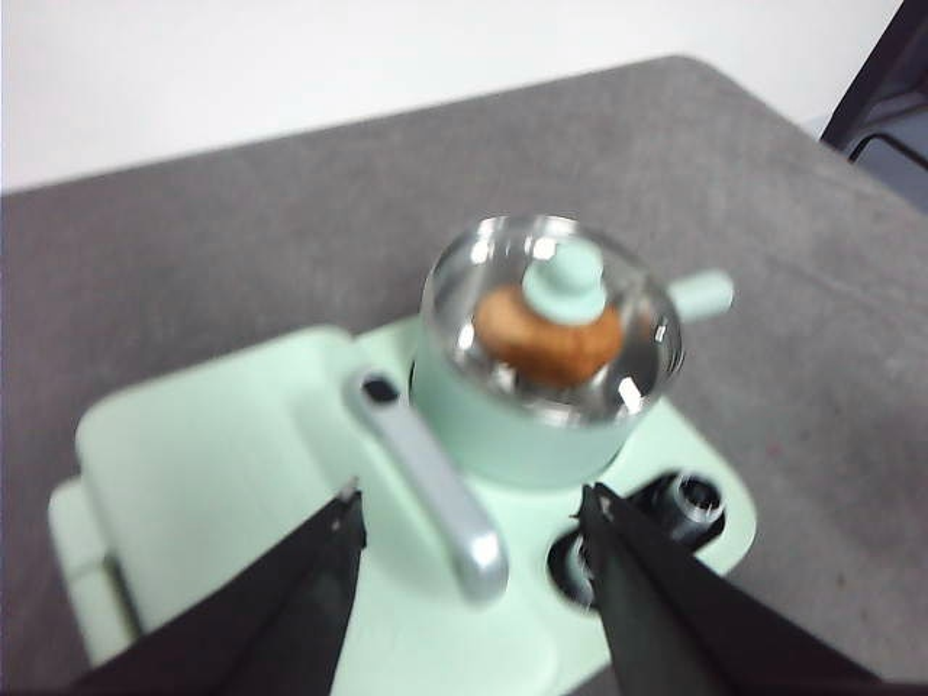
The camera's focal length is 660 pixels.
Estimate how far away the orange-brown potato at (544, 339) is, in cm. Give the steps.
Actual span ≈ 9.4 cm
Edge pixels: (473, 325), (618, 354)
Apparent span = sqrt((618 - 473)^2 + (354 - 325)^2) = 148 px
Distance from the camera = focal length * actual span / apparent span = 660 * 9.4 / 148 = 41.9 cm
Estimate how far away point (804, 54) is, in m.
1.20
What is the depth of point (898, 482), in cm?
54.3
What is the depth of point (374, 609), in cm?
32.1
